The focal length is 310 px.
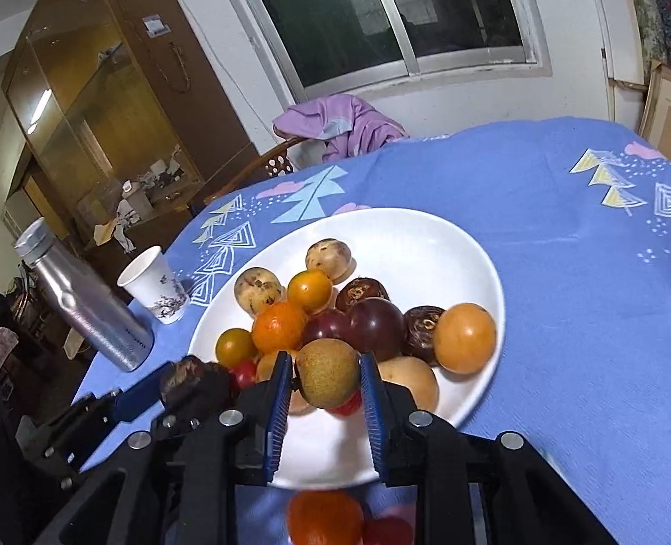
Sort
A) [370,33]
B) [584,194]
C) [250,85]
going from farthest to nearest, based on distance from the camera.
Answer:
[250,85] → [370,33] → [584,194]

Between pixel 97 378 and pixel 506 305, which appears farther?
pixel 97 378

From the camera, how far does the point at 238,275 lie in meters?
0.308

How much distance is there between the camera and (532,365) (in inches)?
6.58

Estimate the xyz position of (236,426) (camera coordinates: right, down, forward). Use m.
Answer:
(-0.026, 0.041, 0.071)

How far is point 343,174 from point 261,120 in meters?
1.054

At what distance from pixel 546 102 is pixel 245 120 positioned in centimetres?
133.1

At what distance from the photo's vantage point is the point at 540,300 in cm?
19.7

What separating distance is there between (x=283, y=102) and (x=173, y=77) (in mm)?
508

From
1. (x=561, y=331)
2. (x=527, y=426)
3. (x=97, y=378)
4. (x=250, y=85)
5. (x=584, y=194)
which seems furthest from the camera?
(x=250, y=85)

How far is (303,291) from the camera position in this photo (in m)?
0.245

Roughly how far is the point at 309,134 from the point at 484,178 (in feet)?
2.666

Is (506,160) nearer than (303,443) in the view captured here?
No

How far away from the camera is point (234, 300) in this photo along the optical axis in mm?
296

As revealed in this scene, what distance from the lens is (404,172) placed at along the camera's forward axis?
0.397 meters

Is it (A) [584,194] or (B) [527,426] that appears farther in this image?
(A) [584,194]

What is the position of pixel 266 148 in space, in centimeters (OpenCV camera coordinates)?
(-32.9, -59.8, 137.5)

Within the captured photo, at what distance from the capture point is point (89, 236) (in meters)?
1.456

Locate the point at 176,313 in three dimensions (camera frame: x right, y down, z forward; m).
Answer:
(-0.200, 0.051, 0.351)

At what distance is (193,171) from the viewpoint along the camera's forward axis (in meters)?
1.062

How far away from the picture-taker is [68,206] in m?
1.328

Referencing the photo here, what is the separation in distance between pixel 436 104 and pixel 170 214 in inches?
43.55

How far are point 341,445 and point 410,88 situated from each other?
127.0 cm
